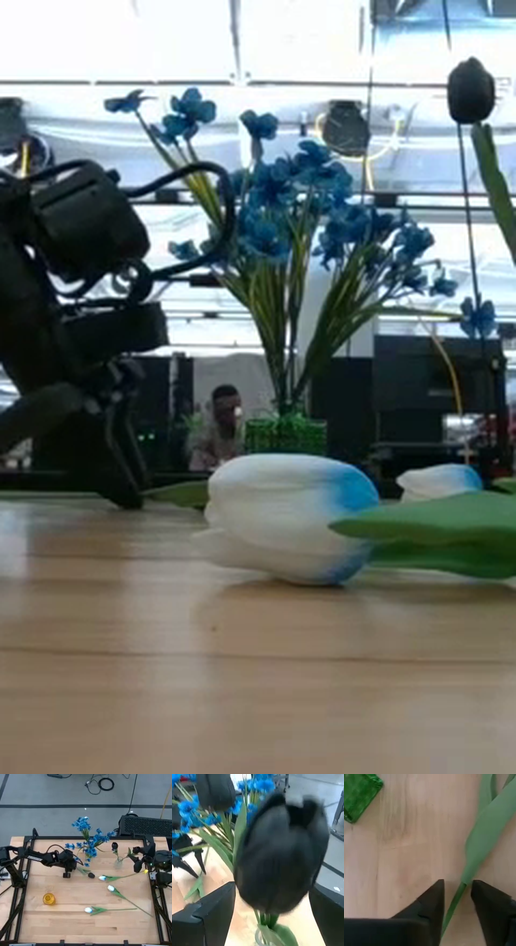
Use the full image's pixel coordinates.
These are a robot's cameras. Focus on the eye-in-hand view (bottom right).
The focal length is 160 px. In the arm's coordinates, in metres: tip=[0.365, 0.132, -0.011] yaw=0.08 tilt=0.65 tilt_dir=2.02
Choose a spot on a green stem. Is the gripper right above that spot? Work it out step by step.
Green stem: at (452, 905)
Going straight down, the gripper lands at: (460, 888)
Error right in the picture ≈ -0.005 m
Error up in the picture ≈ -0.012 m
Picture right, in the arm's axes = (cos(yaw), sin(yaw)) = (cos(0.08), sin(0.08)) = (0.997, 0.080)
Picture up, in the arm's axes = (-sin(yaw), cos(yaw)) = (-0.080, 0.997)
Move = error right * picture right + error up * picture up = -0.005 * (0.997, 0.080) + (-0.012) * (-0.080, 0.997) = (-0.004, -0.012) m
Target = tip + move = (0.365, 0.132) + (-0.004, -0.012) = (0.361, 0.120) m
Distance to move = sqrt((-0.004)^2 + (-0.012)^2) = 0.013 m
Lined up (within 0.02 m)? 0.013 < 0.02, so yes
